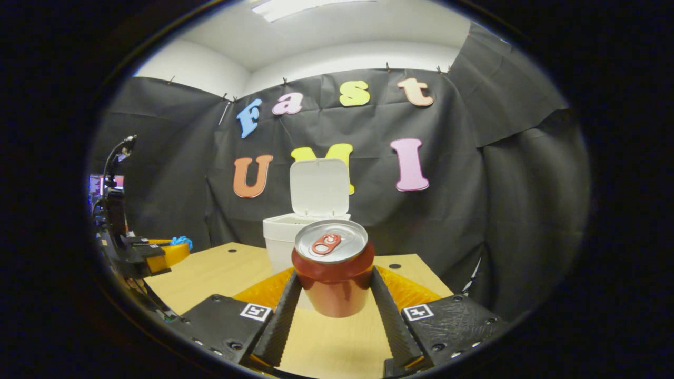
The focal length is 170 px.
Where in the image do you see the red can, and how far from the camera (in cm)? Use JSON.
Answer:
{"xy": [333, 268], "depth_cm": 10.0}

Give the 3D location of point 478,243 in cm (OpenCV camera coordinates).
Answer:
(75.8, 29.8, 64.6)

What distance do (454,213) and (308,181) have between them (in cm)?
72.2

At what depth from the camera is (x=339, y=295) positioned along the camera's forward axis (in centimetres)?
10.7

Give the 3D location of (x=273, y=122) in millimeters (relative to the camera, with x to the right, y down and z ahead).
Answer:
(-449, -560, 977)

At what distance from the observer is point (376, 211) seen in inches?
31.59

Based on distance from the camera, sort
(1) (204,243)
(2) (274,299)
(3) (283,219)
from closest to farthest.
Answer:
(2) (274,299), (3) (283,219), (1) (204,243)

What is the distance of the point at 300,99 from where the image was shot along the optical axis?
3.139ft

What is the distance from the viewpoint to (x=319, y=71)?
3.179 ft

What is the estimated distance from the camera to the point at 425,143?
2.425 ft

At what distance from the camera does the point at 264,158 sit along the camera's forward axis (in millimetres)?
956

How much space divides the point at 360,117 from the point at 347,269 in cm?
95.7

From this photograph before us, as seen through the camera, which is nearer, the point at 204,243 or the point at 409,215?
the point at 409,215

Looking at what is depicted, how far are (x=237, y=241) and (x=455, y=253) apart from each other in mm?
1349

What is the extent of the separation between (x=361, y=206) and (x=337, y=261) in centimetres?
73.2

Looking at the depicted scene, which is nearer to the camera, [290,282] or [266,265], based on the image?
[290,282]

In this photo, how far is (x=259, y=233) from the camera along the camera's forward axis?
925mm

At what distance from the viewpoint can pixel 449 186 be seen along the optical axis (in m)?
0.72
